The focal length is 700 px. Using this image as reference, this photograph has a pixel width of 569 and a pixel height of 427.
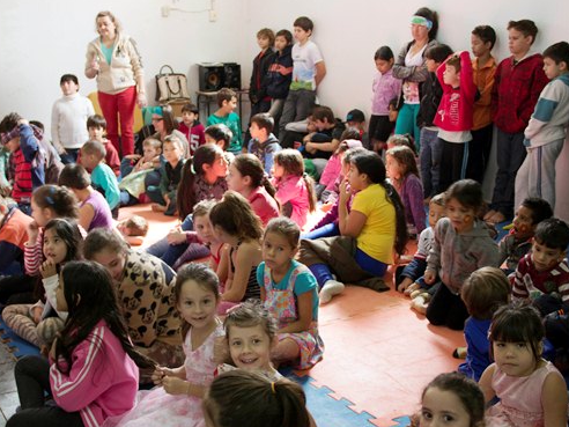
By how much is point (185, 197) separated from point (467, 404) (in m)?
4.06

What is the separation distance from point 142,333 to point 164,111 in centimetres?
493

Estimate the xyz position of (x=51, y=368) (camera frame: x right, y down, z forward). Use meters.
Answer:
(-0.98, 0.65, 2.92)

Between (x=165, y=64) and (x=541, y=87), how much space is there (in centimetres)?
596

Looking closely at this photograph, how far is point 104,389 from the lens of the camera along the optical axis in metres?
2.90

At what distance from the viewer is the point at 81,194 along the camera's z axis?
510 cm

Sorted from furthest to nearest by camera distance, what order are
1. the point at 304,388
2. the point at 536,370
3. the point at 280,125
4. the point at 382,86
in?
the point at 280,125 > the point at 382,86 > the point at 304,388 > the point at 536,370

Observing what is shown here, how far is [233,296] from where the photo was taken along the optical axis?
4.04m

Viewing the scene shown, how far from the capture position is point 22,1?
30.1 feet

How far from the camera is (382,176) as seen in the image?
4.89 m

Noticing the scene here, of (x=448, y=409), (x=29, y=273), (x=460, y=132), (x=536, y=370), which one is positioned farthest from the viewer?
(x=460, y=132)

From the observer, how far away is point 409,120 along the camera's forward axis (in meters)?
7.63

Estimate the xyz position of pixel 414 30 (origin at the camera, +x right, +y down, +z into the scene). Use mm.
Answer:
(1349, -1896, 7382)

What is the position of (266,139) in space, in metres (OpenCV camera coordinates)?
(-0.19, -0.76, 7.28)

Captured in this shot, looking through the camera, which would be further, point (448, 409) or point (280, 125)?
point (280, 125)

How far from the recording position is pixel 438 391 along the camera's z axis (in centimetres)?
218

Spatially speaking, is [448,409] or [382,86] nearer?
[448,409]

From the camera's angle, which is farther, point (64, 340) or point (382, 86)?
point (382, 86)

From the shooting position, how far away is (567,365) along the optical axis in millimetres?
3536

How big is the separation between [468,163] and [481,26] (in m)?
1.30

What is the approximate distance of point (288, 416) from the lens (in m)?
1.76

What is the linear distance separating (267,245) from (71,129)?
538cm

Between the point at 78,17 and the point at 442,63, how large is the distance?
5.22m
